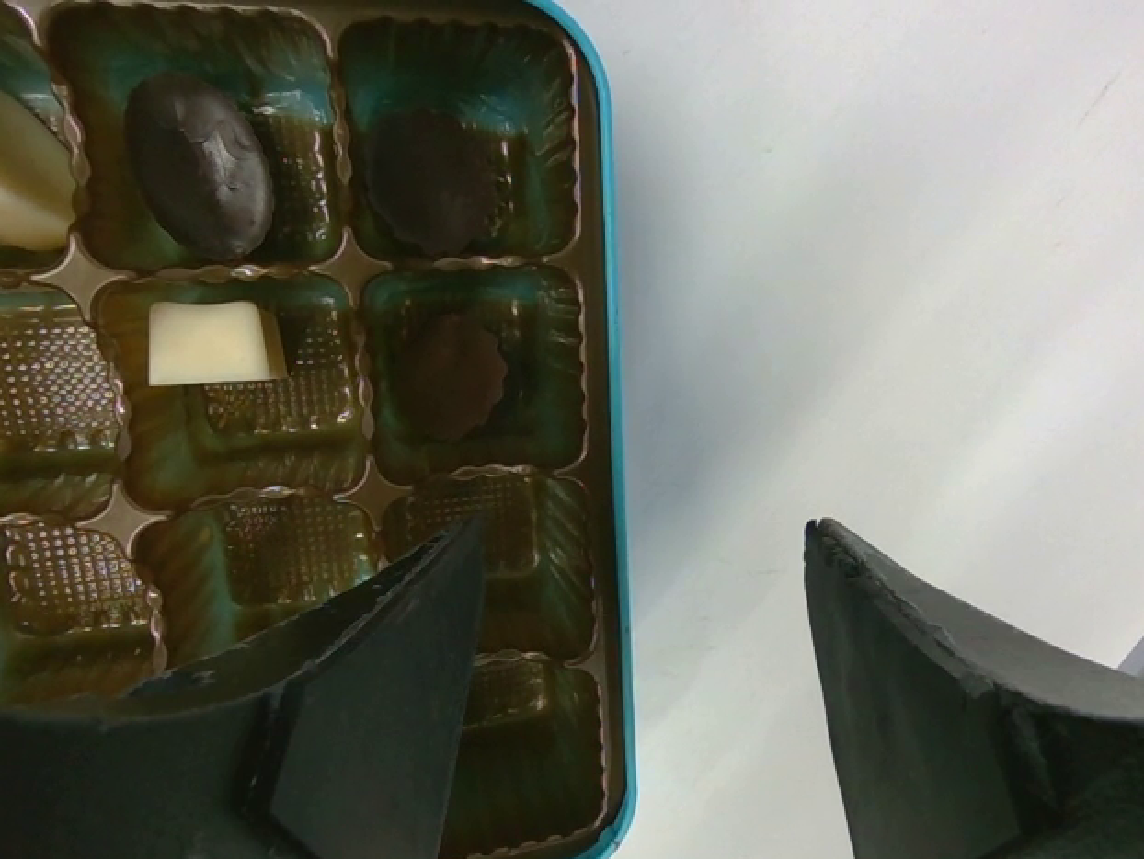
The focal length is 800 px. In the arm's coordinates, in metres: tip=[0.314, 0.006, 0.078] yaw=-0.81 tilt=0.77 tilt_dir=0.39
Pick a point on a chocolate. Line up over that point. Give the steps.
Chocolate: pixel (197, 157)
Spot straight below the gripper: (623, 517)
Error right in the image ≈ -0.075 m
Error up in the image ≈ 0.070 m
Image right, in the arm's axes = (cos(yaw), sin(yaw)) = (cos(-0.81), sin(-0.81)) = (0.689, -0.724)
Image up, in the arm's axes = (-sin(yaw), cos(yaw)) = (0.724, 0.689)
Move = error right × image right + error up × image up = -0.075 × (0.689, -0.724) + 0.070 × (0.724, 0.689) = (-0.001, 0.103) m
Goal = tip + move = (0.314, 0.006) + (-0.001, 0.103) = (0.313, 0.109) m
Length of the move = √((-0.001)² + 0.103²) = 0.103 m
Already lined up (within 0.02 m)? 0.103 ≥ 0.02, so no
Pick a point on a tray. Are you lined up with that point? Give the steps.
Tray: pixel (175, 514)
Spot straight below the gripper: (623, 517)
Error right in the image ≈ -0.086 m
Error up in the image ≈ -0.001 m
Image right, in the arm's axes = (cos(yaw), sin(yaw)) = (cos(-0.81), sin(-0.81)) = (0.689, -0.724)
Image up, in the arm's axes = (-sin(yaw), cos(yaw)) = (0.724, 0.689)
Move = error right × image right + error up × image up = -0.086 × (0.689, -0.724) + (-0.001) × (0.724, 0.689) = (-0.060, 0.062) m
Goal = tip + move = (0.314, 0.006) + (-0.060, 0.062) = (0.254, 0.068) m
Length of the move = √((-0.060)² + 0.062²) = 0.086 m
Lined up (within 0.02 m)? 0.086 ≥ 0.02, so no
